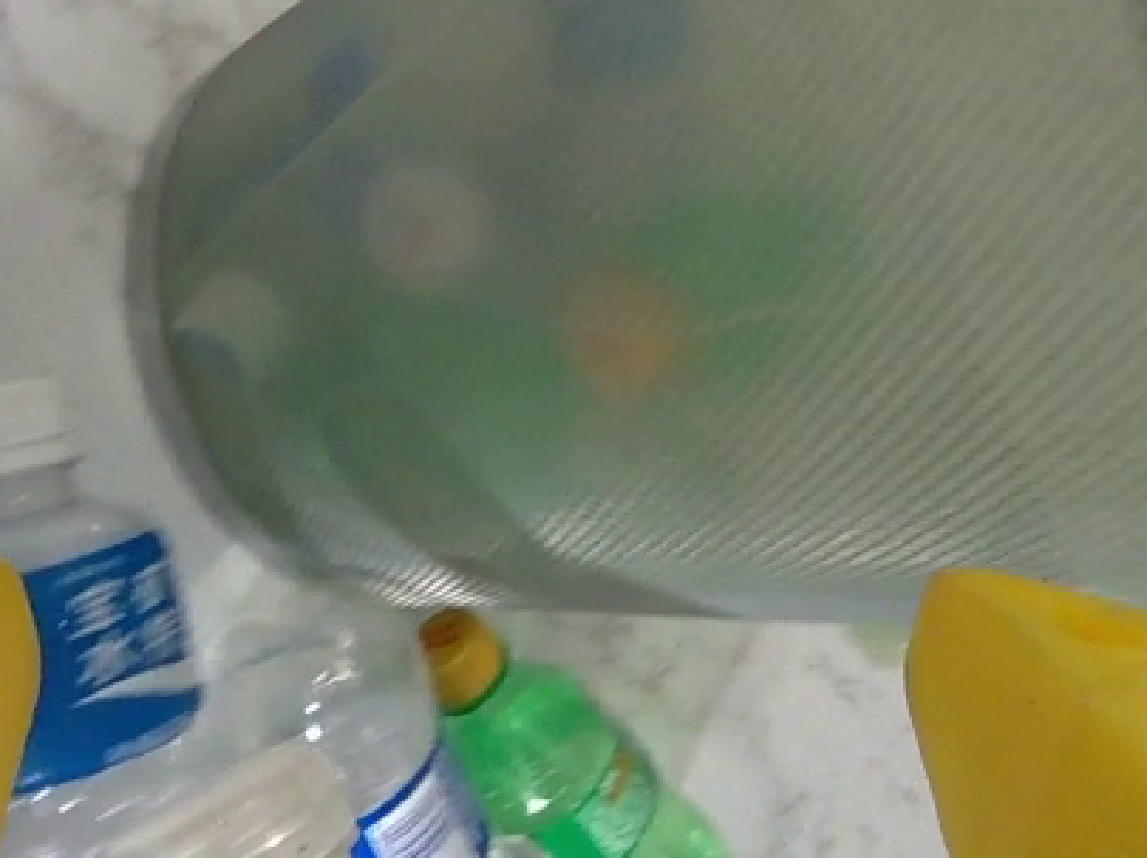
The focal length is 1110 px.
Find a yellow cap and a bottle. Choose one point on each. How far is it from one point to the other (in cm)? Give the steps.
Yellow cap: pixel (460, 647), depth: about 35.5 cm
Bottle: pixel (562, 777), depth: about 35.9 cm
Offset in the image plane: about 5.5 cm
Depth offset = 35.9 - 35.5 = 0.4 cm
Total distance = sqrt(offset in the image plane^2 + depth offset^2) = sqrt(5.5^2 + 0.4^2) = 5.5 cm
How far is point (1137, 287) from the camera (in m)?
0.150
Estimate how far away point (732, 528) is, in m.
0.227
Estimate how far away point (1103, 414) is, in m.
0.162
